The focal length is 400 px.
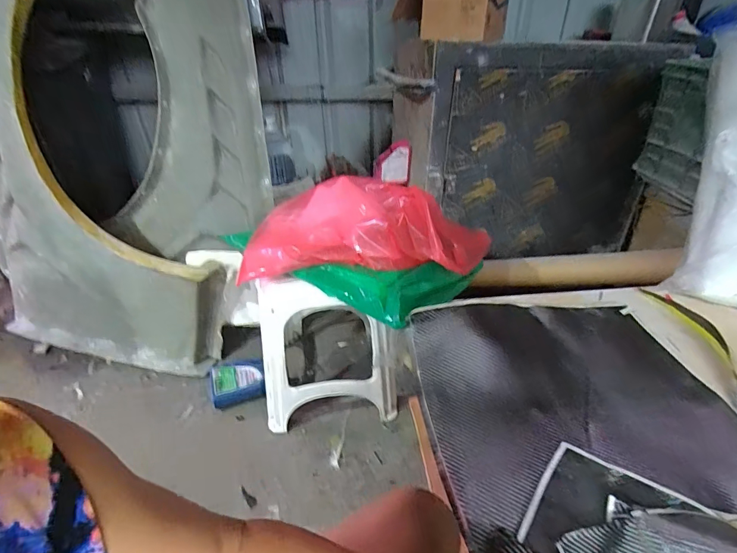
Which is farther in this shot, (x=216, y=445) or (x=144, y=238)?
(x=144, y=238)

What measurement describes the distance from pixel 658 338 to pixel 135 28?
1.477 metres

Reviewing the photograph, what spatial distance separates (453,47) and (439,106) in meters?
0.146

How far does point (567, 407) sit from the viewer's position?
2.093ft

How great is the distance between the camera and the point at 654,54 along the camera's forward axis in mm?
1080

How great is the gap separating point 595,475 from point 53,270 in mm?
1364

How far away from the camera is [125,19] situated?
44.31 inches

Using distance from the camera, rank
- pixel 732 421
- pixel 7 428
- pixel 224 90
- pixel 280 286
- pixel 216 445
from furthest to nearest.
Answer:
1. pixel 224 90
2. pixel 216 445
3. pixel 280 286
4. pixel 732 421
5. pixel 7 428

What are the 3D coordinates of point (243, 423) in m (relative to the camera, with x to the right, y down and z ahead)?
(-0.337, 0.396, 1.078)

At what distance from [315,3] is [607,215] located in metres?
1.271

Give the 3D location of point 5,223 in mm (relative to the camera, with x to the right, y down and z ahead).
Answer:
(-1052, -153, 1159)

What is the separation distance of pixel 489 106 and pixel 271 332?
0.852 m

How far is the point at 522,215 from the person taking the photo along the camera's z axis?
4.349 feet

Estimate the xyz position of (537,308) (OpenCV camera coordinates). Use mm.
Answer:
(341, 66, 808)

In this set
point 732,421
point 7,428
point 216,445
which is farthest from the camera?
point 216,445

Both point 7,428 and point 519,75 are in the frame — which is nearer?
point 7,428

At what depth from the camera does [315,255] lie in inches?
34.04

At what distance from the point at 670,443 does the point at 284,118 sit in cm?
167.4

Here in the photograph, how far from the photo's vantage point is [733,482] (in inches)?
21.25

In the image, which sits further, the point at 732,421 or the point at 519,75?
the point at 519,75

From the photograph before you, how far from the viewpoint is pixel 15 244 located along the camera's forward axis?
1.155 m

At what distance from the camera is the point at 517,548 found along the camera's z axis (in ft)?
1.544

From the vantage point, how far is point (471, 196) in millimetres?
1265
